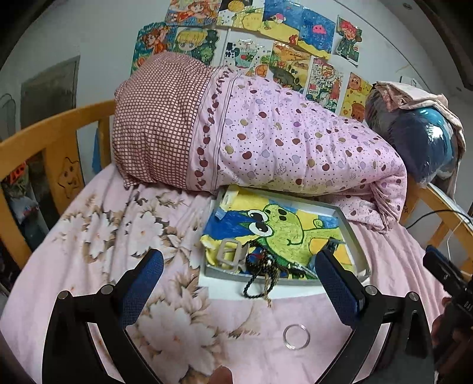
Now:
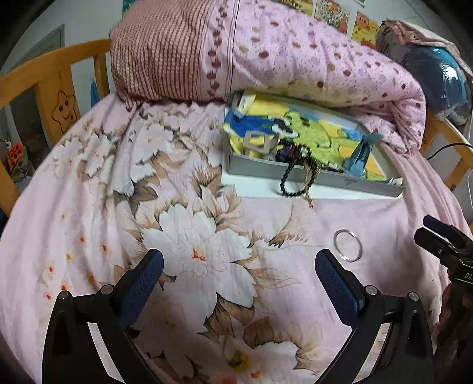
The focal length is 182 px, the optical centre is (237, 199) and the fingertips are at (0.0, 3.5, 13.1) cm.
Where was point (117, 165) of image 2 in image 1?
[116, 256]
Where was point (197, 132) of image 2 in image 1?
[183, 230]
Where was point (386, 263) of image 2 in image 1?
[332, 349]
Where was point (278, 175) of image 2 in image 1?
[245, 280]
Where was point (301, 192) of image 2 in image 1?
[261, 295]
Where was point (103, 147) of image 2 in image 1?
[103, 229]
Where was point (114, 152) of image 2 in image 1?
[113, 243]
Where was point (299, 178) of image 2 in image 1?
[262, 281]
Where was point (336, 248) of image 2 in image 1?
[284, 339]
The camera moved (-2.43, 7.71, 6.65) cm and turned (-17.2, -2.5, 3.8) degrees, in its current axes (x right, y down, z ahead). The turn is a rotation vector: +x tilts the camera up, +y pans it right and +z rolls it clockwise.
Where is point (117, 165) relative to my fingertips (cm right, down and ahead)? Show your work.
Match in image 1: (116, 256)
Lens distortion: too large to triangulate
Estimated depth ~ 20.2 cm
Right of the camera ~ -16.0 cm
Down from the camera ~ -4.5 cm
Offset = (right, down, depth) - fingertips = (-16.0, -4.5, 20.2) - (0.0, 3.5, 13.1) = (-16.0, -8.0, 7.1) cm
If I closed now, would that point be between the fingertips? no
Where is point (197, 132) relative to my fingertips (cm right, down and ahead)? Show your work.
Match in image 1: (183, 230)
Lens distortion: too large to triangulate
Estimated depth ~ 29.1 cm
Right of the camera ~ -6.8 cm
Down from the camera ~ -11.4 cm
Offset = (right, down, depth) - fingertips = (-6.8, -11.4, 29.1) - (0.0, 3.5, 13.1) = (-6.8, -14.9, 16.0) cm
If I closed now, would that point be between the fingertips? no
